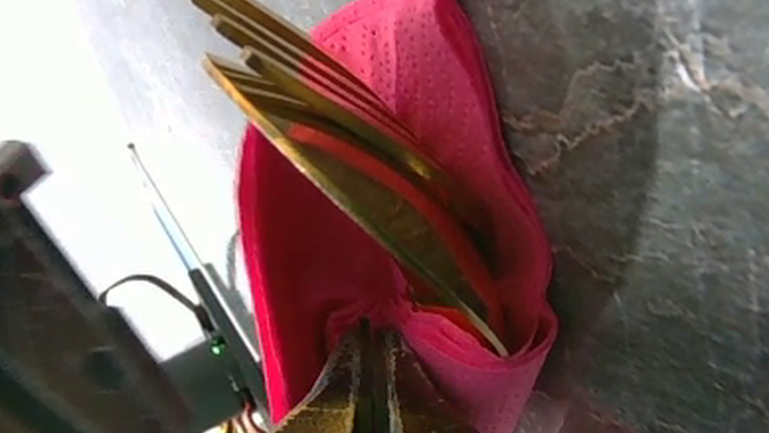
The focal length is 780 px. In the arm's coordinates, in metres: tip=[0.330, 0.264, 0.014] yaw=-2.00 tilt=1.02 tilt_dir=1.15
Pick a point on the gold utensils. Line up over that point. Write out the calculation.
Gold utensils: pixel (354, 167)
Going straight down, the gripper lands at: (431, 318)
Offset right in the image ≈ 0.010 m (measured in the arm's xy plane; from this camera angle, the point appears left of the landing spot)
Offset up in the image ≈ 0.062 m
Image right, in the arm's axes = (cos(yaw), sin(yaw)) = (cos(-2.00), sin(-2.00)) = (-0.416, -0.909)
Image up, in the arm's axes = (-sin(yaw), cos(yaw)) = (0.909, -0.416)
Move = offset right · image right + offset up · image up = 0.010 · (-0.416, -0.909) + 0.062 · (0.909, -0.416) = (0.052, -0.035) m
Target = tip + move = (0.330, 0.264) + (0.052, -0.035) = (0.382, 0.229) m
Distance to move = √(0.052² + (-0.035)²) = 0.063 m
Lined up already (within 0.02 m)? 0.063 ≥ 0.02, so no
